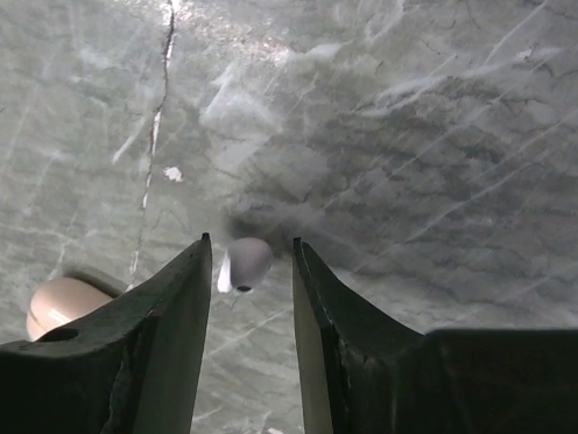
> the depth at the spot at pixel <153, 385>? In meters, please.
approx. 0.080 meters
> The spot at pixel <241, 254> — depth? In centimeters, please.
approx. 15.0 centimeters
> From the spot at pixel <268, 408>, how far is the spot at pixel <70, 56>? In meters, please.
approx. 0.169 meters
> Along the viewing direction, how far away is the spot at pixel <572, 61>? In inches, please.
approx. 4.0 inches
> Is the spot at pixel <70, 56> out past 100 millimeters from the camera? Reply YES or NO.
YES
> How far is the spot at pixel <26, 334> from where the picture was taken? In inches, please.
approx. 9.5 inches
